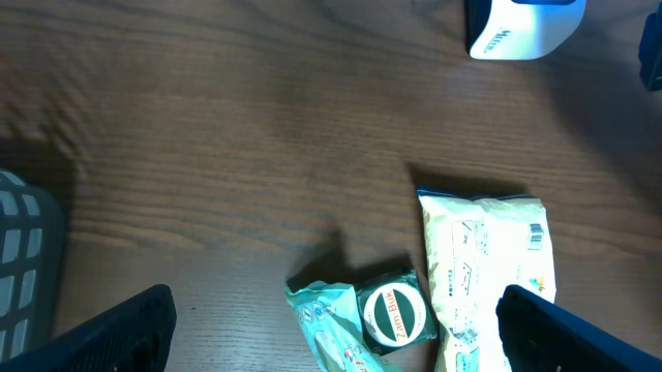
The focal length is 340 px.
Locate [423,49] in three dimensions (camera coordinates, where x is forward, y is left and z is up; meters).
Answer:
(0.343, -0.092, 0.141)

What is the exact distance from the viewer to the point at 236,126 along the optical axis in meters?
0.318

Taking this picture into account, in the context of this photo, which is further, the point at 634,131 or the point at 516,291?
the point at 634,131

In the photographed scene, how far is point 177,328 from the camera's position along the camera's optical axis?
0.298 meters

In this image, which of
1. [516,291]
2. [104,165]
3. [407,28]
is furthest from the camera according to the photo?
[407,28]

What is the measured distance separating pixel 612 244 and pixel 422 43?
0.945 feet

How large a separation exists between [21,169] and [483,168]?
432 mm

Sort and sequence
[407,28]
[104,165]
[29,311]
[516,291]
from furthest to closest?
[407,28] → [104,165] → [29,311] → [516,291]

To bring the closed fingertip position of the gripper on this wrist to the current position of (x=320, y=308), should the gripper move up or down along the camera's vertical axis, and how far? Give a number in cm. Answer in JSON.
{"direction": "down", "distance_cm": 6.1}

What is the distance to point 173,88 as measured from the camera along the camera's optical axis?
0.315m

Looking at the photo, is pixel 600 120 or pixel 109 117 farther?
pixel 600 120

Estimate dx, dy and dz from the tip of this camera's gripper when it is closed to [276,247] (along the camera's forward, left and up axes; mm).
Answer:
(218, 52, -23)

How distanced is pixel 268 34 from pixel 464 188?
0.247m

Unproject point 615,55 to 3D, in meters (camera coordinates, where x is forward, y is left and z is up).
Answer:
(0.365, -0.310, 0.145)

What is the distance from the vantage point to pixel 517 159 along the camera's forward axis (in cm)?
34.4

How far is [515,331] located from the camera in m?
0.082

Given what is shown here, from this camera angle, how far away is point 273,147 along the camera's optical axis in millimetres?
320

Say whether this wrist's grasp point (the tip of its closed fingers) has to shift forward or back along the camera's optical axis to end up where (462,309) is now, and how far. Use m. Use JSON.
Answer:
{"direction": "forward", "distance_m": 0.178}

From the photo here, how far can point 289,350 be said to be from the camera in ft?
1.006

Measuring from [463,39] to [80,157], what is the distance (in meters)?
0.390

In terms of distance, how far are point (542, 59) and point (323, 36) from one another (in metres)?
0.235

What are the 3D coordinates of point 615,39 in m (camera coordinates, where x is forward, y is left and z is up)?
(0.366, -0.311, 0.162)

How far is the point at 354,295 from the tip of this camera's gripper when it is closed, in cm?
18.0

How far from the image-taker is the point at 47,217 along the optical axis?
26.2cm

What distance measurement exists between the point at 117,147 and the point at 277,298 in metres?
0.202

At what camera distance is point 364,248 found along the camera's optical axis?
321 millimetres
